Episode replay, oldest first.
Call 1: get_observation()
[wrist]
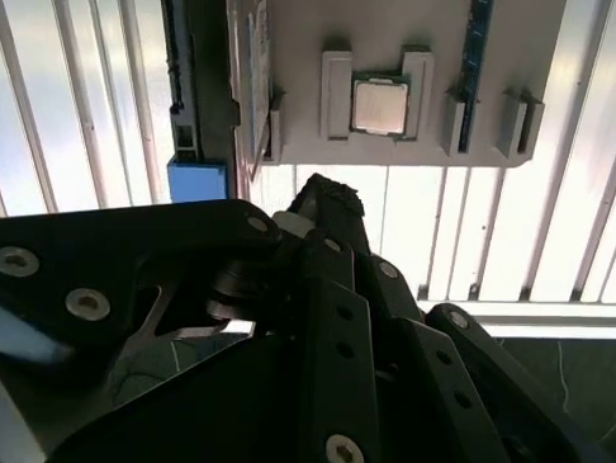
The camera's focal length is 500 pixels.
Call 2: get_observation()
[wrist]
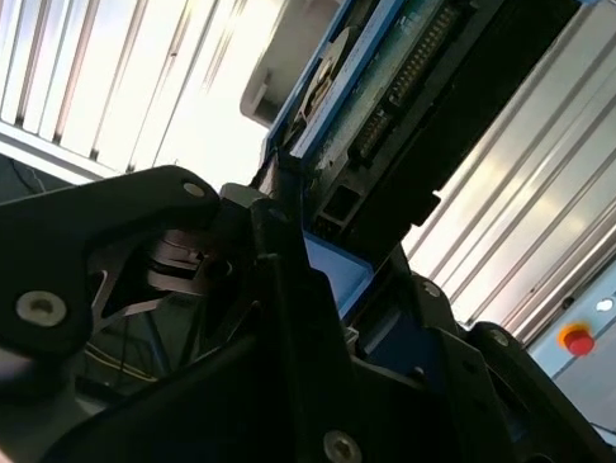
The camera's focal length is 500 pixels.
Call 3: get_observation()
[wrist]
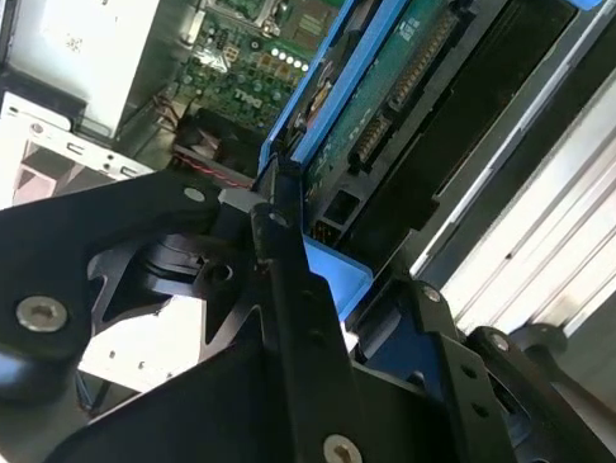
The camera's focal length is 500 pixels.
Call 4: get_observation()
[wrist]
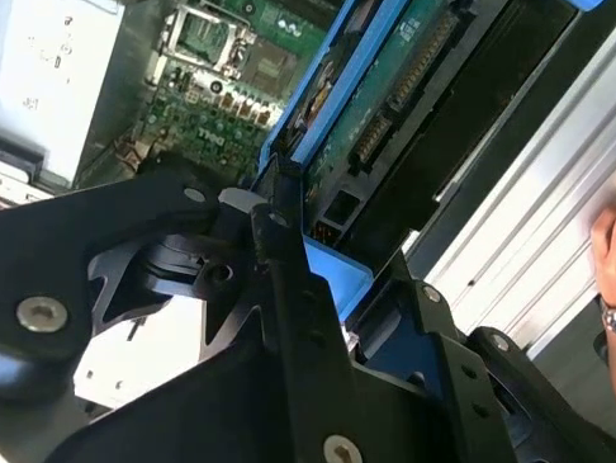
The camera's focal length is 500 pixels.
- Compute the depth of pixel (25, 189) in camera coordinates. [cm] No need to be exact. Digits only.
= 34
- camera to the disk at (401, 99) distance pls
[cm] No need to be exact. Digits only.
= 13
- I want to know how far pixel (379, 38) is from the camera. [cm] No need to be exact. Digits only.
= 14
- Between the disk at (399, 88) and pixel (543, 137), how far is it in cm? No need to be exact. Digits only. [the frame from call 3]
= 24
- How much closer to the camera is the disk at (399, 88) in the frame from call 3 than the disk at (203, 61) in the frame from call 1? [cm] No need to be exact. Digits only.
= 4
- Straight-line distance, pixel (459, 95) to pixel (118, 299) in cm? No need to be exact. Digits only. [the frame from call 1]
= 27
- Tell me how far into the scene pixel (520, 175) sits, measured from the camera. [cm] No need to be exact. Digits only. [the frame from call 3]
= 33
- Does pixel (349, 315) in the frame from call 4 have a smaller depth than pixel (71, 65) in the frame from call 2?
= yes
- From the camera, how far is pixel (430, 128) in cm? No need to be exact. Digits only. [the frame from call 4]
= 13
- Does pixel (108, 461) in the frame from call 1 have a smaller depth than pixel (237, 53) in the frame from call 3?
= yes
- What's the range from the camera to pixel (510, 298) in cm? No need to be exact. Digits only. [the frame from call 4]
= 60
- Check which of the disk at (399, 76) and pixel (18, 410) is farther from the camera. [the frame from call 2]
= disk at (399, 76)
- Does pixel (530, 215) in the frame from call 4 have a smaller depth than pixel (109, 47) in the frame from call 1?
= no
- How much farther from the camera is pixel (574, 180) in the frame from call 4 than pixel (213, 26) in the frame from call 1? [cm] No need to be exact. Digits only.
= 36
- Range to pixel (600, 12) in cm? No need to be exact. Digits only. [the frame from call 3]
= 29
